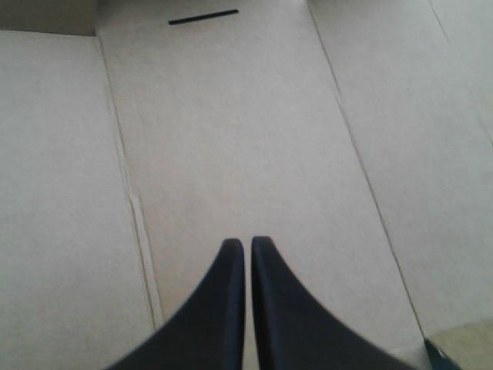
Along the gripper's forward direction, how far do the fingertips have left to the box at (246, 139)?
201 millimeters.
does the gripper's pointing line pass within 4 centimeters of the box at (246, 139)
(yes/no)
Yes.
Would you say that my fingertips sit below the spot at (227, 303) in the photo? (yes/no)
No.
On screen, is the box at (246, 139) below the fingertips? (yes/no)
No.
